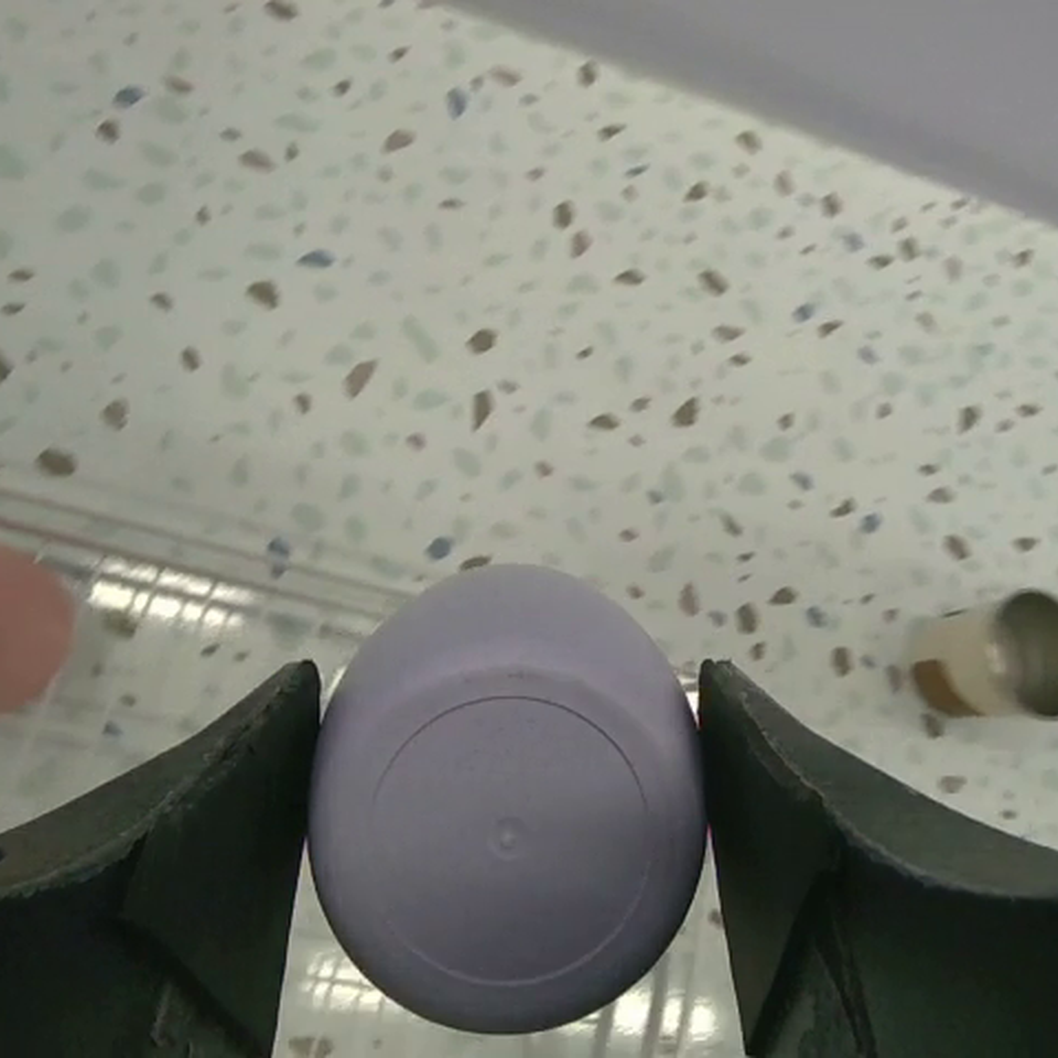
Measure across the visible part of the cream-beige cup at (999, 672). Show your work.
Actual span ≈ 6.8 cm
Endpoints: (999, 600), (999, 715)
Apparent span = 715 - 600 = 115 px
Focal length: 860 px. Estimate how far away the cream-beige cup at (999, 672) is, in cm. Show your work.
Depth = focal length × actual span / apparent span = 860 × 6.8 / 115 = 50.9 cm
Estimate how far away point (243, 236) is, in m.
0.504
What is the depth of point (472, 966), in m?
0.113
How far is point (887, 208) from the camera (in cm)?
65.7
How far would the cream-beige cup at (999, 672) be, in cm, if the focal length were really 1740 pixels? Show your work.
Depth = focal length × actual span / apparent span = 1740 × 6.8 / 115 = 102.9 cm
